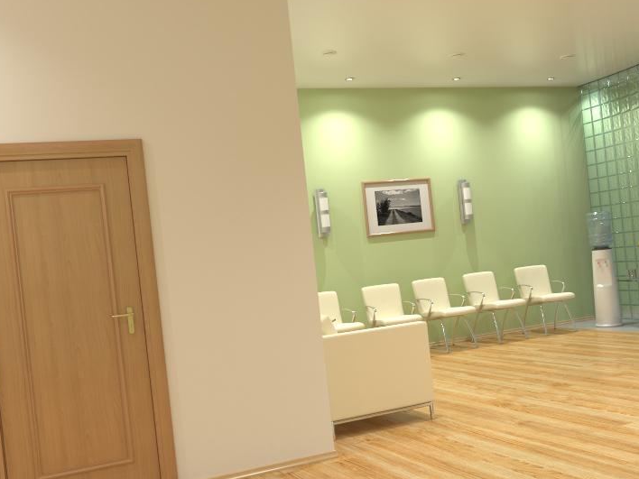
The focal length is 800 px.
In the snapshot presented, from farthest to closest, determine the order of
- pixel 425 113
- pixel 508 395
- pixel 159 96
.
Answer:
pixel 425 113 → pixel 508 395 → pixel 159 96

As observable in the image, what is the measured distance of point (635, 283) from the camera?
10.7m

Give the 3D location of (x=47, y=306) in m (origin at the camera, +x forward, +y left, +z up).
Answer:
(4.54, 1.53, -0.38)

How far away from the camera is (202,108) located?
4963mm

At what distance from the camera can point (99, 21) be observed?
15.6 ft

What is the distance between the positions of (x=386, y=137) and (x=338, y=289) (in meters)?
2.04

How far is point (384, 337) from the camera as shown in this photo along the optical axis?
5854 mm

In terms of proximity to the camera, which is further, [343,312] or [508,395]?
[343,312]

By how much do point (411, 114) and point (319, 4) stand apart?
398 centimetres

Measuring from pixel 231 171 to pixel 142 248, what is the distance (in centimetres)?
74

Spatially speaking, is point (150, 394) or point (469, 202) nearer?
point (150, 394)

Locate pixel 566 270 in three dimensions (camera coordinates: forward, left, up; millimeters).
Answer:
(11213, -3485, -433)

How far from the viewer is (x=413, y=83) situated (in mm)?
10102

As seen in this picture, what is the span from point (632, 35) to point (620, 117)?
2216 mm

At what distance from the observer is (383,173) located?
1012 cm

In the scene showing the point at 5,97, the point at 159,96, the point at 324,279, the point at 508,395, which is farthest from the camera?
the point at 324,279

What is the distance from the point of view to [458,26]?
7649 millimetres

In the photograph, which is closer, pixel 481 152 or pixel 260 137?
pixel 260 137

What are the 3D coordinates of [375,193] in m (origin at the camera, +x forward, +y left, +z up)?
(10.05, -0.70, 0.58)

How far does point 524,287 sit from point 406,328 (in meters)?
5.10

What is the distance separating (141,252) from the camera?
187 inches

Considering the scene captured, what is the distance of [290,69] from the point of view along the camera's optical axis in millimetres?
5217

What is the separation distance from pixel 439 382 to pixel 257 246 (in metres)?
3.24
